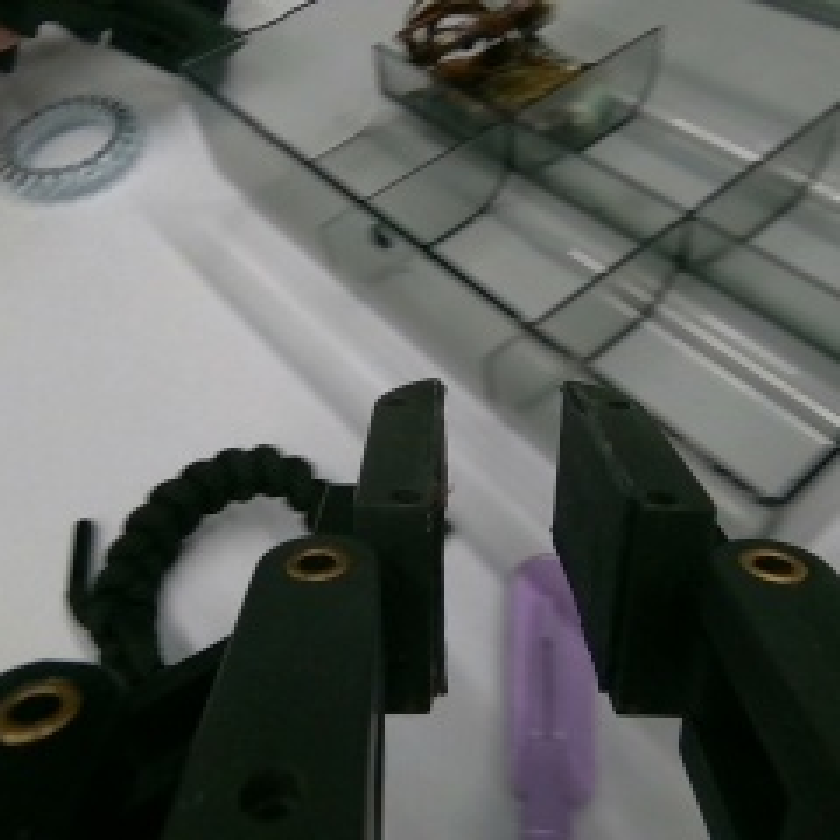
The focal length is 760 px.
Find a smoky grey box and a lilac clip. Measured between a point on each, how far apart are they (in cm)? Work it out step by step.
Smoky grey box: at (750, 330), depth ≈ 17.8 cm
Lilac clip: at (544, 691), depth ≈ 13.1 cm
Difference across the image ≈ 8.7 cm
Depth difference = 17.8 − 13.1 = 4.7 cm
Straight-line distance = √(difference across the image² + depth difference²) = √(8.7² + 4.7²) = 9.9 cm
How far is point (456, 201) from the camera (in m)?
0.204
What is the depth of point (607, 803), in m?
0.125
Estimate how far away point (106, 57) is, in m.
0.297
